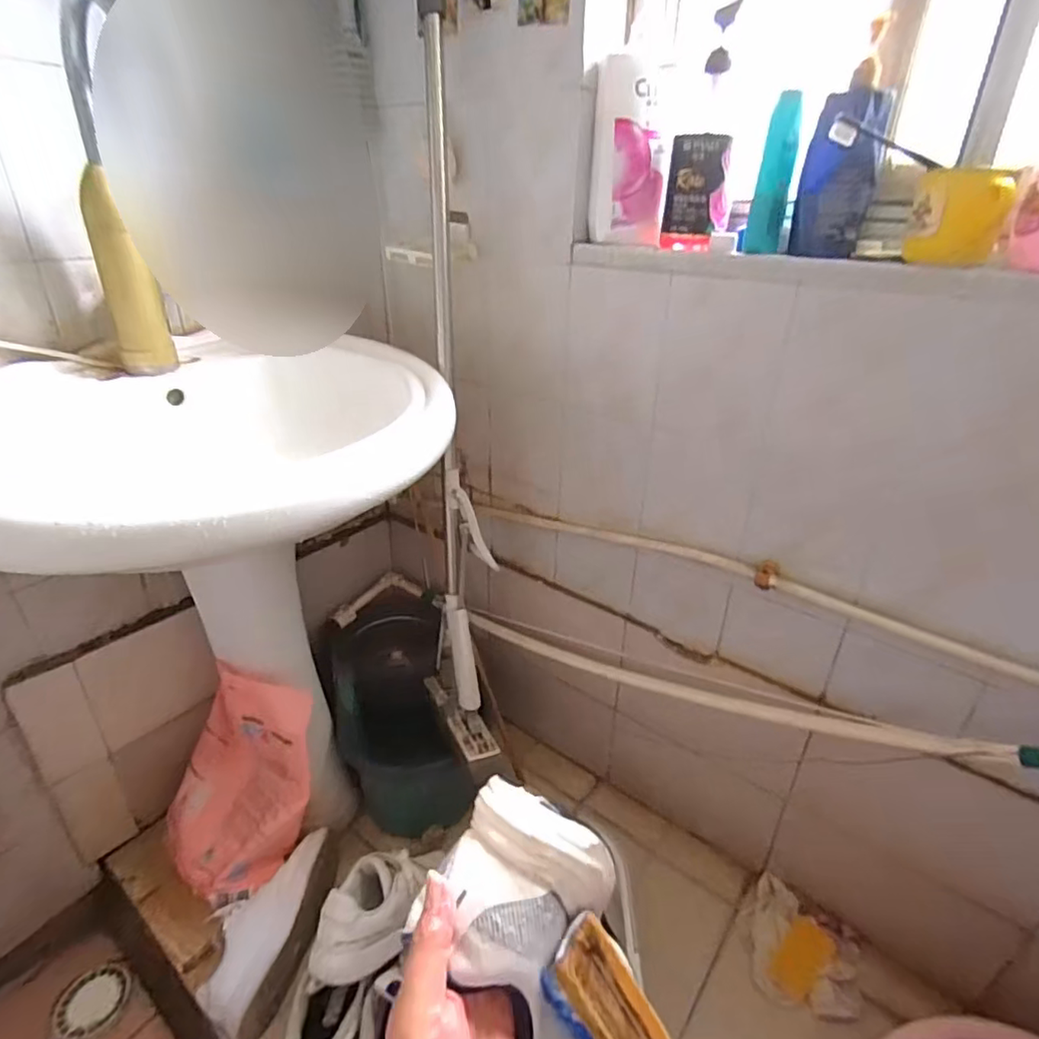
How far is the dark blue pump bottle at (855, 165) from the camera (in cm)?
62.1
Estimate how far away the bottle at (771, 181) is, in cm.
66.7
